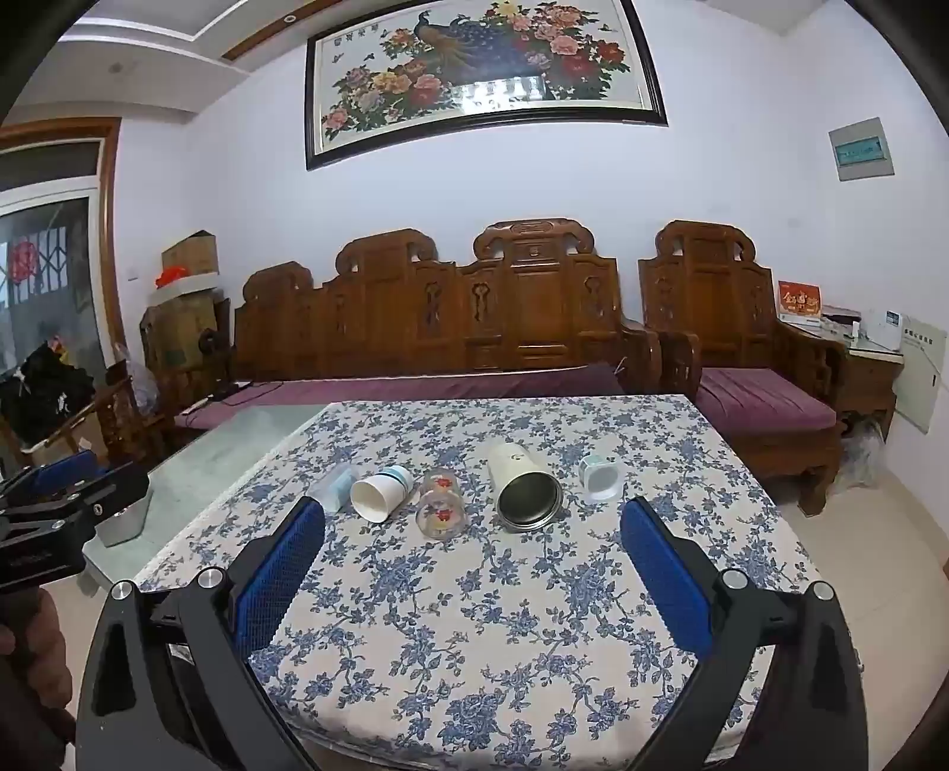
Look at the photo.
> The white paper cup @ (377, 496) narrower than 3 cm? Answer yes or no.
No.
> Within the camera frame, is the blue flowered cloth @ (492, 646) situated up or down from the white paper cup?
Down.
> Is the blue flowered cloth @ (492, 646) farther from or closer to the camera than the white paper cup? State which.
Closer.
